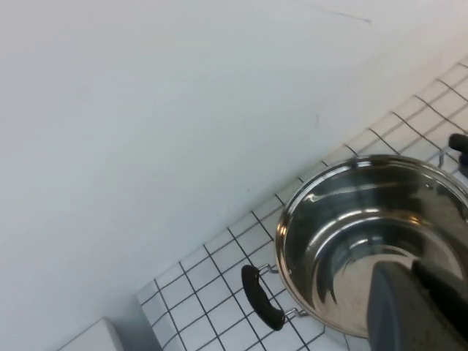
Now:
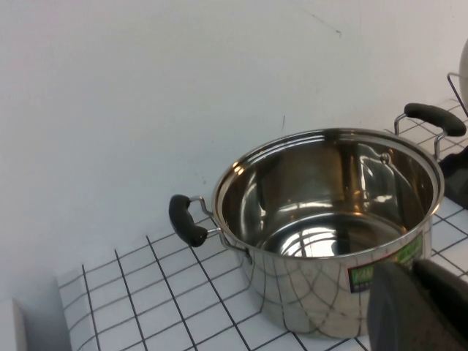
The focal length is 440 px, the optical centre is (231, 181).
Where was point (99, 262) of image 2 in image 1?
[169, 278]
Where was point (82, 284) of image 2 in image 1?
[161, 303]
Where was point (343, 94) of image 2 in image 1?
[372, 85]
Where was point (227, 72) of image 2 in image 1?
[259, 104]
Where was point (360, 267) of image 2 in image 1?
hidden
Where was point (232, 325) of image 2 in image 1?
[303, 346]
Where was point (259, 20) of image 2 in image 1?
[286, 51]
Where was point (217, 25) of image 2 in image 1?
[246, 70]
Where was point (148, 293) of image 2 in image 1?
[221, 312]
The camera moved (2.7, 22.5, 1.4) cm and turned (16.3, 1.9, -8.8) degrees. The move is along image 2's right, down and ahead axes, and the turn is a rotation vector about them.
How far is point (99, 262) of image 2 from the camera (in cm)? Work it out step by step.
Same point in image 1: (169, 278)
Lens distortion: small
With the camera's turn undone = (169, 278) rotated by (-16.3, -1.9, 8.8) degrees = (120, 409)
Shift in y = 409 - 262 = 147 px
Pixels from centre = 409 - 181 = 228 px
Depth = (focal length × move down - pixels from centre × move ahead) / shift = (440 × 22.5 - 228 × 1.4) / 147 = (9900 - 319.2) / 147 = 9580.8 / 147 = 65.2 cm
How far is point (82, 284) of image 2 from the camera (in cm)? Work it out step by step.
Same point in image 1: (161, 303)
Lens distortion: small
With the camera's turn undone = (161, 303) rotated by (-16.3, -1.9, 8.8) degrees = (105, 439)
Shift in y = 439 - 284 = 155 px
Pixels from centre = 439 - 181 = 258 px
Depth = (focal length × move down - pixels from centre × move ahead) / shift = (440 × 22.5 - 258 × 1.4) / 155 = (9900 - 361.2) / 155 = 9538.8 / 155 = 61.5 cm
